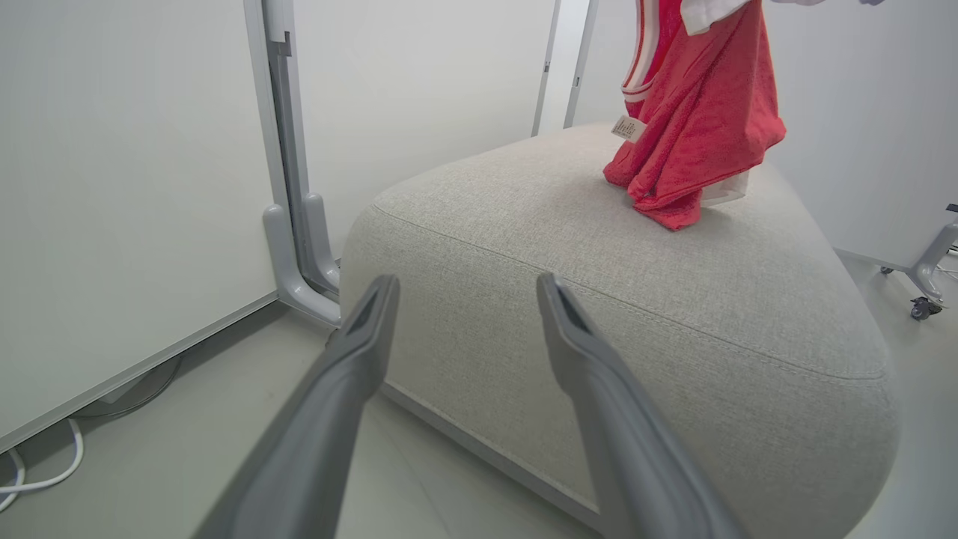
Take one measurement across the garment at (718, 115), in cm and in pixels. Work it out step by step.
True size ≈ 15.2 cm
Opposite edges: (625, 97), (784, 128)
Size in pixels = √((784 − 625)² + (128 − 97)²) = 162 px
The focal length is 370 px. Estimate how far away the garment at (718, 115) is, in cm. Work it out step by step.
Distance from the camera = focal length × true size / size in pixels = 370 × 15.2 / 162 = 34.7 cm
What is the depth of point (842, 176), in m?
1.01
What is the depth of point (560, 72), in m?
1.37
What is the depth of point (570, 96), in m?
1.39
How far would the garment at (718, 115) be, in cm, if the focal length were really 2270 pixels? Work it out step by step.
Distance from the camera = focal length × true size / size in pixels = 2270 × 15.2 / 162 = 213.0 cm
